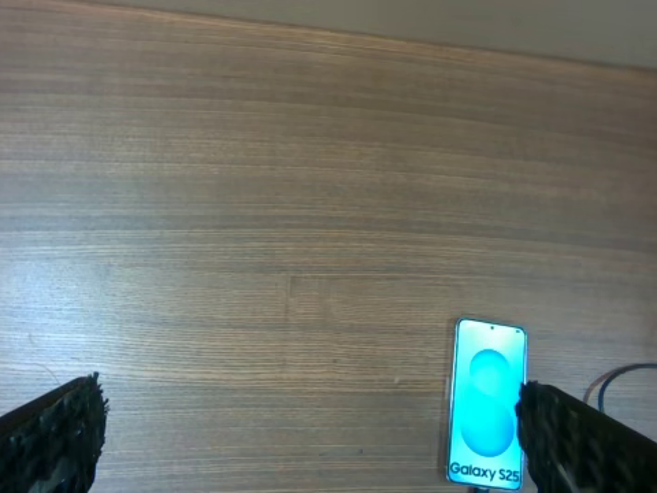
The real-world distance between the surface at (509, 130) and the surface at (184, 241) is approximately 374 mm.
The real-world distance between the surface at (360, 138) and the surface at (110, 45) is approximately 282 mm.
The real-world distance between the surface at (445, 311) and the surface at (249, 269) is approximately 195 mm.
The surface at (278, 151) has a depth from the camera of 456 mm.
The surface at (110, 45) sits 461 mm from the camera.
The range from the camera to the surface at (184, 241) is 418 mm.
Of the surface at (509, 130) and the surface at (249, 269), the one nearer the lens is the surface at (249, 269).
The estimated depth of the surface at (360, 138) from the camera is 474 mm.
